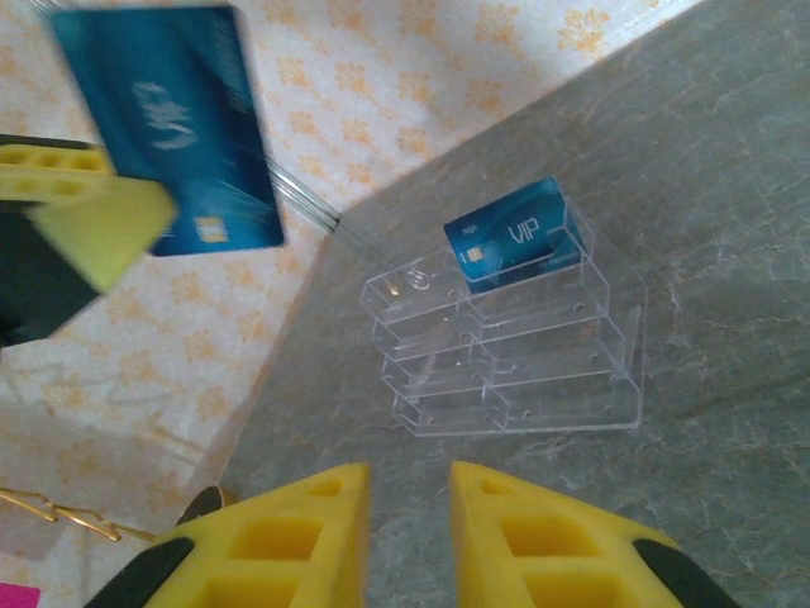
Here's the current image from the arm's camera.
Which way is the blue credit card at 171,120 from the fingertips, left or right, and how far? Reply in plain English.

Roughly 0.077 meters left.

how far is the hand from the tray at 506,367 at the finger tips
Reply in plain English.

About 0.299 meters straight-line.

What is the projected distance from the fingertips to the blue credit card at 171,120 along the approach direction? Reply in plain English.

Around 0.099 meters forward.

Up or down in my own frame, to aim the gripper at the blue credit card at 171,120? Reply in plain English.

You'd move up.

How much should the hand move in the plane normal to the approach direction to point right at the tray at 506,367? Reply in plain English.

Move the gripper 0.074 meters right and 0.142 meters down.

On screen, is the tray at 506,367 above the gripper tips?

Yes.

